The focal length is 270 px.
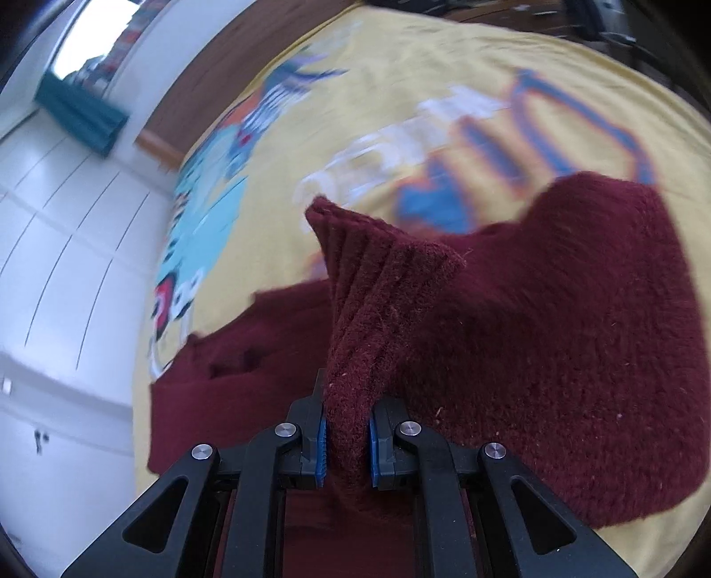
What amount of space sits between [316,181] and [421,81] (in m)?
0.238

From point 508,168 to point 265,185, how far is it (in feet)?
1.330

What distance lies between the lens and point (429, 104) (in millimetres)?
268

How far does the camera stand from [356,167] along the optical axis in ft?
0.962

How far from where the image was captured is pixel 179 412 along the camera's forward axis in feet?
0.956

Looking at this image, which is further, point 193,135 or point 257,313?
point 193,135

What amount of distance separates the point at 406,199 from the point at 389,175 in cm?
4.7

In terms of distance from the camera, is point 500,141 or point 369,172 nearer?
point 500,141

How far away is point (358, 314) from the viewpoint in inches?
4.32

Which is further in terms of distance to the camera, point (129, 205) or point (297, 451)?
point (129, 205)

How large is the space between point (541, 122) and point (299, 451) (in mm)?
299

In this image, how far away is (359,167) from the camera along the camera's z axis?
289 millimetres

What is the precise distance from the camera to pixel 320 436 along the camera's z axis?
74mm

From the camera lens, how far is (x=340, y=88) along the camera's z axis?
0.470 metres

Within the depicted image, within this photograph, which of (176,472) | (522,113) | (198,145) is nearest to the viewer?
(176,472)

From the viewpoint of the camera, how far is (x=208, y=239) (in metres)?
0.534

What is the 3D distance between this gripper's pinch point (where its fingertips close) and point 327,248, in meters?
0.065

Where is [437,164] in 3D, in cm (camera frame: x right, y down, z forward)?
(8.1, -12.7, 21.8)

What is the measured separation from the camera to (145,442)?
18.15 inches

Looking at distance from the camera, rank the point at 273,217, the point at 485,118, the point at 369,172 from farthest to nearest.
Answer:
the point at 273,217, the point at 369,172, the point at 485,118

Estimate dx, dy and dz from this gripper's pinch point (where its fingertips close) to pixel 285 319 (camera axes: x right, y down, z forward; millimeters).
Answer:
(-58, -22, 110)

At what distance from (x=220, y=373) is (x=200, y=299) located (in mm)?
216

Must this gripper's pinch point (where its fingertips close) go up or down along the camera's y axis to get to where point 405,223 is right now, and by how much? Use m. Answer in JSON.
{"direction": "up", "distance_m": 0.102}

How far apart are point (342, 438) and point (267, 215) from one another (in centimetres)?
36.7

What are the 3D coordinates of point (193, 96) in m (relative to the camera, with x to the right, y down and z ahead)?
(-0.854, -1.132, 0.996)

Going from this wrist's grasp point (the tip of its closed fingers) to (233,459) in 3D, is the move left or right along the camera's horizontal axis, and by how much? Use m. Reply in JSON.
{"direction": "left", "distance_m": 0.034}

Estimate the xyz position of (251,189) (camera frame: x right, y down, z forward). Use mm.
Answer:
(-194, -224, 483)
